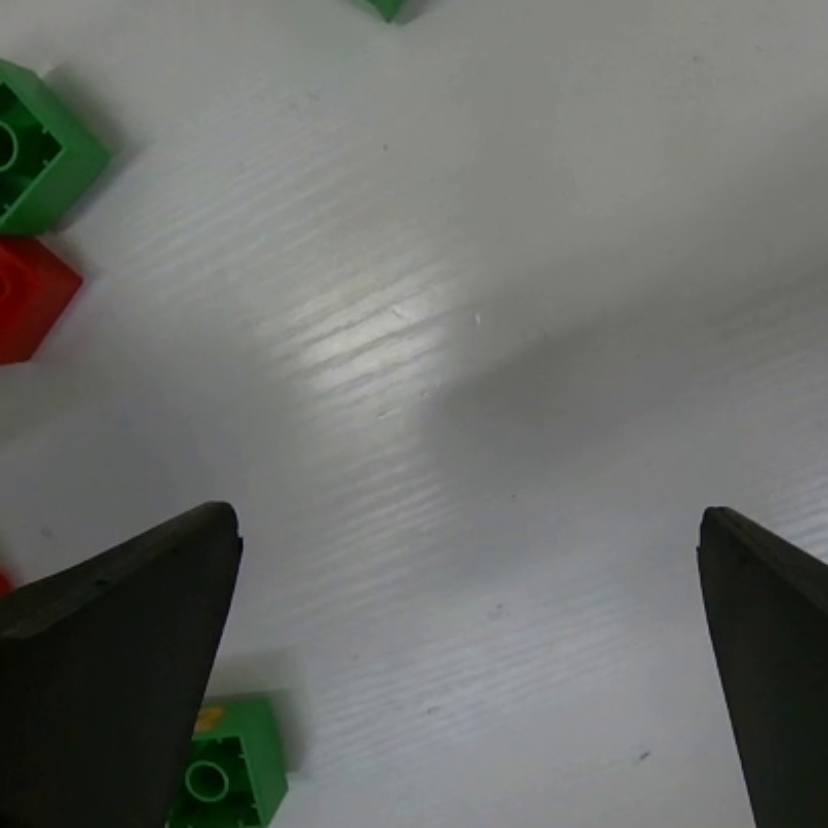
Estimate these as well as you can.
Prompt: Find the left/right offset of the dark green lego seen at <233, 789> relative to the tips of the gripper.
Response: left 71mm

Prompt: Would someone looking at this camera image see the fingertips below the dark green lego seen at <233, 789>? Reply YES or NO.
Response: NO

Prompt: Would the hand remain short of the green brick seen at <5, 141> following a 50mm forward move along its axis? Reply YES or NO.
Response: YES

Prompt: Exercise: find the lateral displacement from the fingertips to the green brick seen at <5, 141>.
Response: left 125mm

